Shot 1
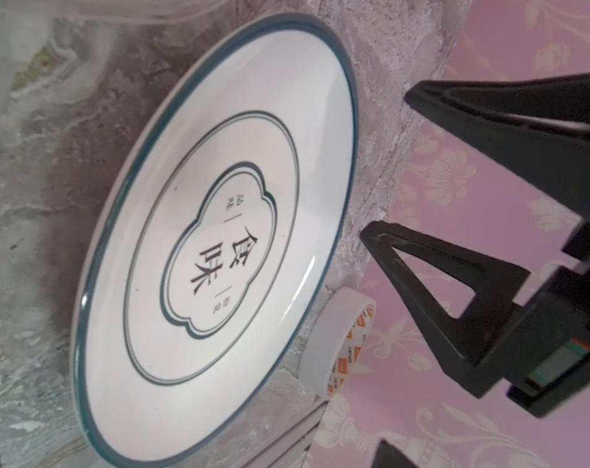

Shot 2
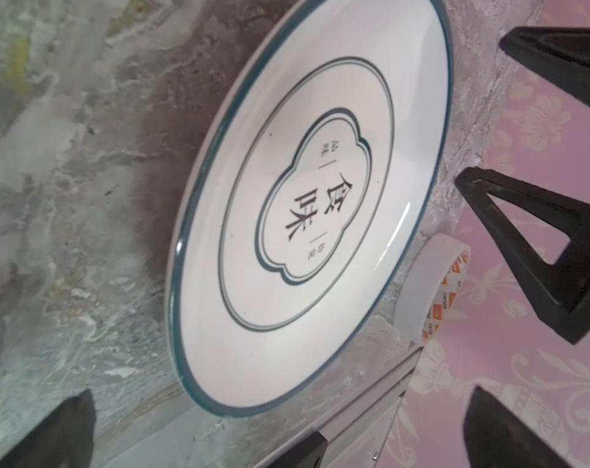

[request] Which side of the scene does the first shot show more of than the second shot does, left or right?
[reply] right
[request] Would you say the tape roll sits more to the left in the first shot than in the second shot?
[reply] yes
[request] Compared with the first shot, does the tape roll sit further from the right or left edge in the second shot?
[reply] left
